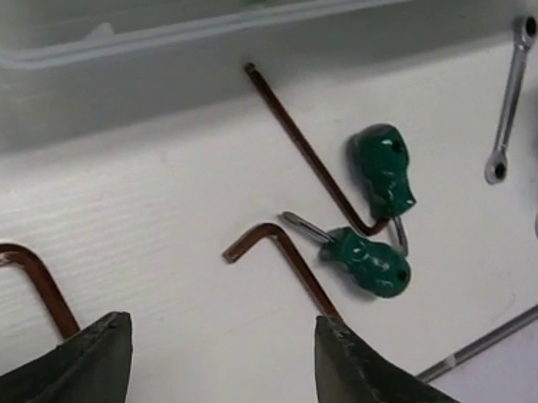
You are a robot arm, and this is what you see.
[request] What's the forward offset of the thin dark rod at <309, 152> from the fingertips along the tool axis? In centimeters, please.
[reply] 20
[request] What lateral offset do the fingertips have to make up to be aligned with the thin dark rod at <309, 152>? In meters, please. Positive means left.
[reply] -0.05
